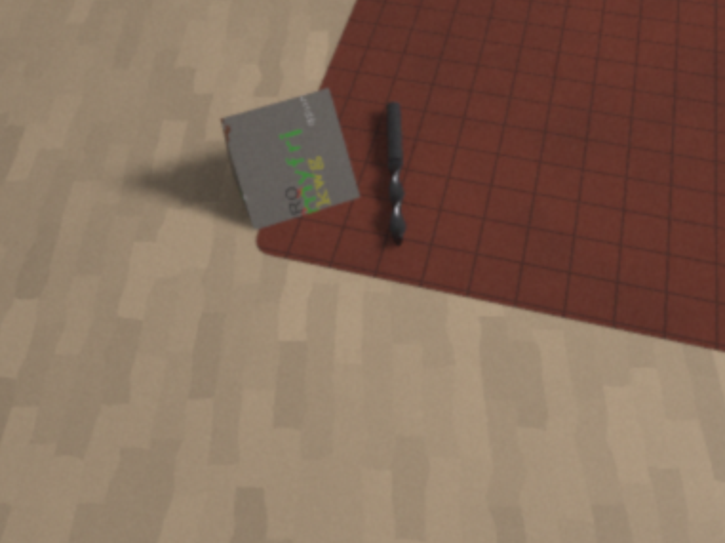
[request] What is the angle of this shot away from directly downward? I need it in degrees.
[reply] 34
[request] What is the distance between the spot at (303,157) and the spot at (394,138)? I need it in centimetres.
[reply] 6
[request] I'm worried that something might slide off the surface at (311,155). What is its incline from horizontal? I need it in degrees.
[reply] 44
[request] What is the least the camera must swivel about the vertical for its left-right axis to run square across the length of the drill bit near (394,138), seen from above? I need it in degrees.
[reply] 1
